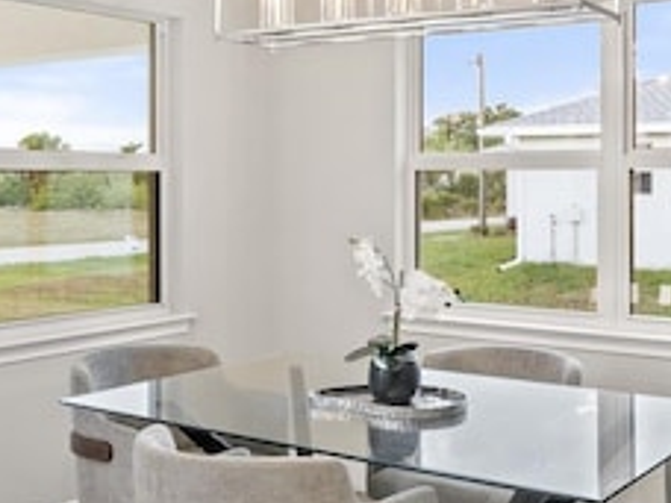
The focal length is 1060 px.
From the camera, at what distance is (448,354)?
142 inches

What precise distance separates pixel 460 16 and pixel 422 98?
2020 millimetres

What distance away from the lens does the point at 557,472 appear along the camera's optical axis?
2.26 metres

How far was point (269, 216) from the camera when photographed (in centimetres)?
505

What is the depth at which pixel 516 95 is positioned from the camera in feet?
14.4

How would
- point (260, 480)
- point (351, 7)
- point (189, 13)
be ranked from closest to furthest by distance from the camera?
1. point (260, 480)
2. point (351, 7)
3. point (189, 13)

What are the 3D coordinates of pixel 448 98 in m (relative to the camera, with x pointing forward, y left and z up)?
(4.59, -0.50, 0.66)

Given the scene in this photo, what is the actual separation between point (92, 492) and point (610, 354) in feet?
6.46

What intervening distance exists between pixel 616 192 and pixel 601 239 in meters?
0.19

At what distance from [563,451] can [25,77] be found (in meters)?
2.63

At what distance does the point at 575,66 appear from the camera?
13.8ft

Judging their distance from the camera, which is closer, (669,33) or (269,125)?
(669,33)

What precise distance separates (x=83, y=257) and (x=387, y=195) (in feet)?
4.27

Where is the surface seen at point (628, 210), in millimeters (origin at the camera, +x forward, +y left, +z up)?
(4044, -1139, 160)

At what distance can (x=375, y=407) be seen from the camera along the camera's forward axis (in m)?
2.92

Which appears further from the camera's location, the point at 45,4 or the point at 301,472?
the point at 45,4

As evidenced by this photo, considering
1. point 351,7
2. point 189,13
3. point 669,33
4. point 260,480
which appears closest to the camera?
point 260,480

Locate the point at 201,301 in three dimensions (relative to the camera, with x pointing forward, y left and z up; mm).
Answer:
(4742, 583, -223)

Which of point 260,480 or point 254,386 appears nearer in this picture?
point 260,480

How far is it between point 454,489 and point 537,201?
5.05ft

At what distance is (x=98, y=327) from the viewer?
432 cm

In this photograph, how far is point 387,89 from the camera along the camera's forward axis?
466 centimetres

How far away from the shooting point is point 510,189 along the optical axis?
4402 mm
